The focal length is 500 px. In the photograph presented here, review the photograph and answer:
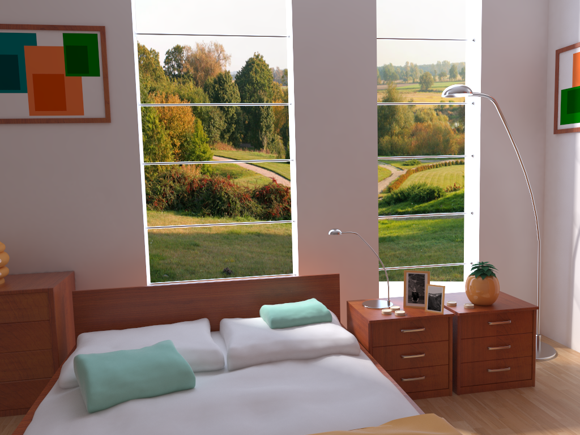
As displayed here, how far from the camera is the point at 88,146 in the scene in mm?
2775

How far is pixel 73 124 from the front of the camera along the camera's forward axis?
2749mm

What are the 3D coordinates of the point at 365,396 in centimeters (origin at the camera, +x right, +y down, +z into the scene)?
(28, 67, 188)

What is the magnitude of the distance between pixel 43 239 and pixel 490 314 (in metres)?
2.41

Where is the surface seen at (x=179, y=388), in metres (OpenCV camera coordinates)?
(-0.43, 0.66, 1.95)

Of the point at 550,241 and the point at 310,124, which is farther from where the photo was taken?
the point at 550,241

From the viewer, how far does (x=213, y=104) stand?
2952 millimetres

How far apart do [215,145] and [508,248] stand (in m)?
2.87

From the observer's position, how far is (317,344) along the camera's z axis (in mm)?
2268

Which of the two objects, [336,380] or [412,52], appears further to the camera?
[412,52]

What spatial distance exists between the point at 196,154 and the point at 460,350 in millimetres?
3242

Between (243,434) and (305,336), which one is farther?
(305,336)

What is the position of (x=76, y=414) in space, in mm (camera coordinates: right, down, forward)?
(-763, 705, 1793)

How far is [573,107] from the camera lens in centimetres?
300

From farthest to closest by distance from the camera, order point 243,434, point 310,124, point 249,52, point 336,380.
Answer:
1. point 249,52
2. point 310,124
3. point 336,380
4. point 243,434

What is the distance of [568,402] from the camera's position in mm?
2424

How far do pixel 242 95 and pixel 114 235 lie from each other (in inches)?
99.7

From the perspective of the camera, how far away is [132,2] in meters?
2.79

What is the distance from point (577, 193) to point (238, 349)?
7.32ft

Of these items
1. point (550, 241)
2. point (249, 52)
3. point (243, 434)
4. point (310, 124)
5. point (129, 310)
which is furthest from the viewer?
point (249, 52)

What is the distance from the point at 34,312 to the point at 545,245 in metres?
3.06

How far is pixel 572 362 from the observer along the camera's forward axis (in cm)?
290

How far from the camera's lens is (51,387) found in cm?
209
